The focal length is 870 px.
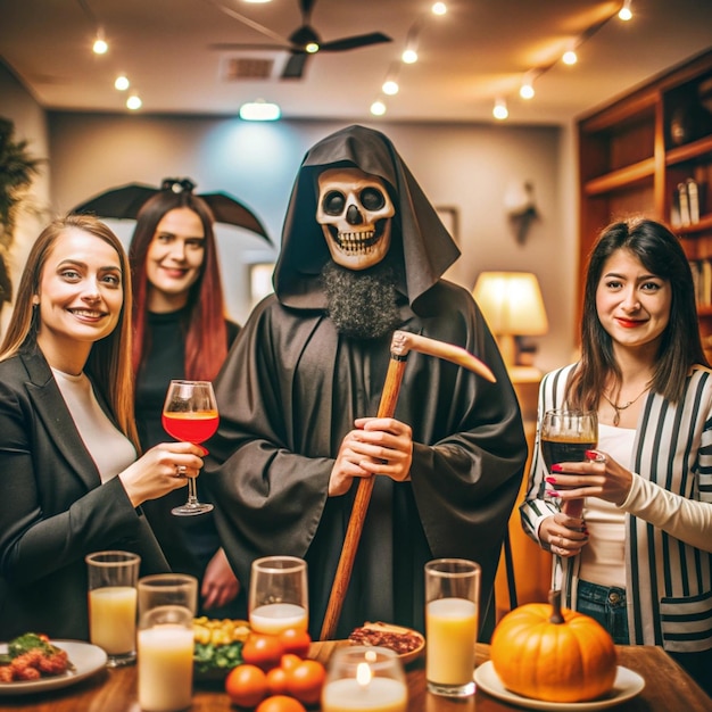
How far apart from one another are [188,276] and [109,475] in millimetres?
977

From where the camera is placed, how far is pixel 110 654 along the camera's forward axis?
1611mm

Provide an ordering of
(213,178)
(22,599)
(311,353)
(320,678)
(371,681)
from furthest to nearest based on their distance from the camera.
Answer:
(213,178)
(311,353)
(22,599)
(320,678)
(371,681)

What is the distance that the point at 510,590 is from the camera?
2391mm

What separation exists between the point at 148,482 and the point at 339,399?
60 centimetres

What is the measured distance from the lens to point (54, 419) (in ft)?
6.80

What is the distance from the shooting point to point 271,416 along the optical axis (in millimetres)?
2426

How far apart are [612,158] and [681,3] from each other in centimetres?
121

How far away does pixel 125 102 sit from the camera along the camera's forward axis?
4480 millimetres

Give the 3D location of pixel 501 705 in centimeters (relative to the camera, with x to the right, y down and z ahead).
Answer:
(25, 59, 149)

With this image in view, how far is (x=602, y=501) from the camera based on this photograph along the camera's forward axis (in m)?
2.28

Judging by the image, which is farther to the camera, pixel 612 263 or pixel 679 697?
pixel 612 263

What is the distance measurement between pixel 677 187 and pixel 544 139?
34.0 inches

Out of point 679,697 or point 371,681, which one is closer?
point 371,681

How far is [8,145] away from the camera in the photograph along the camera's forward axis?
403 centimetres

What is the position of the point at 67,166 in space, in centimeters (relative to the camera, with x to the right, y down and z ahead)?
(-151, -99, 457)

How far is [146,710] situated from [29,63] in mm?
3473

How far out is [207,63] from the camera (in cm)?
428

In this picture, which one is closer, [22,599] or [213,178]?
[22,599]

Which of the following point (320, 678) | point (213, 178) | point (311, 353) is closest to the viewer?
point (320, 678)

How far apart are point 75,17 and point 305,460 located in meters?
2.50

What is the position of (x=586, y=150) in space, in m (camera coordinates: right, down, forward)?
(1.22, -1.09, 4.63)

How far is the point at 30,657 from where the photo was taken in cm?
152
